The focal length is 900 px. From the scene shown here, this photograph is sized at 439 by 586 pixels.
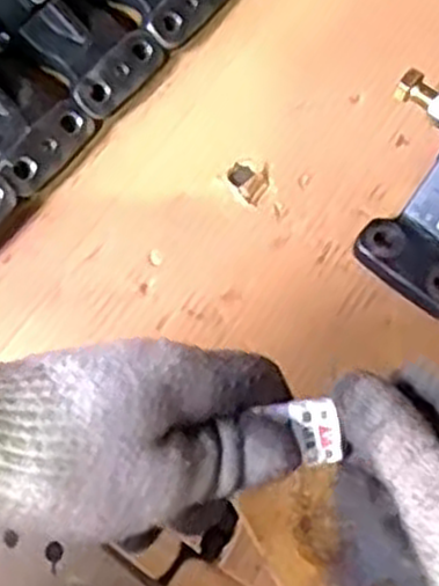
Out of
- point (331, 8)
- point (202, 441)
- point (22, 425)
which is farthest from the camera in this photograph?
point (331, 8)

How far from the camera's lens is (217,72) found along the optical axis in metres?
0.69

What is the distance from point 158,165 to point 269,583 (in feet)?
0.96

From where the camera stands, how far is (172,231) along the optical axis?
0.63 metres

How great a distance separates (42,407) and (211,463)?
0.233 ft

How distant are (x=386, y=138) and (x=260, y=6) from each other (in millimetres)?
154

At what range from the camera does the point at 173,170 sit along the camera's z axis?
655 mm

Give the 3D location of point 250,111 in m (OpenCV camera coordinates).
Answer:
(0.024, -0.137, 0.672)

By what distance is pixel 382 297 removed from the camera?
24.48 inches

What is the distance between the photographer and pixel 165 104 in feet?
2.23

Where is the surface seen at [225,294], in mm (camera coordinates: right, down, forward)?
(4, 0, 616)

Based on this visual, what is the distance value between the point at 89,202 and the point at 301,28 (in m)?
0.23

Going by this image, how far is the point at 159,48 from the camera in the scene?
0.67 metres

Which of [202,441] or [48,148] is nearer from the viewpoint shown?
[202,441]

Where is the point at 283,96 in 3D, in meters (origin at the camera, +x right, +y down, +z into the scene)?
(0.049, -0.150, 0.679)

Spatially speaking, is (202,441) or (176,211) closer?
(202,441)

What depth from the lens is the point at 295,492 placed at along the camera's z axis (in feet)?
1.84

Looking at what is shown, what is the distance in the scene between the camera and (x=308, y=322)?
0.61m

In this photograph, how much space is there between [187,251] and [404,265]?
149 millimetres

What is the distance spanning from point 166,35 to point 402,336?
0.941 feet

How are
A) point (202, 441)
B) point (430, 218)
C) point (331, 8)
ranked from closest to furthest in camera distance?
point (202, 441) → point (430, 218) → point (331, 8)

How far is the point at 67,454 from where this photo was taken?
31.4 centimetres

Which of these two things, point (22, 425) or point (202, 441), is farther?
point (202, 441)
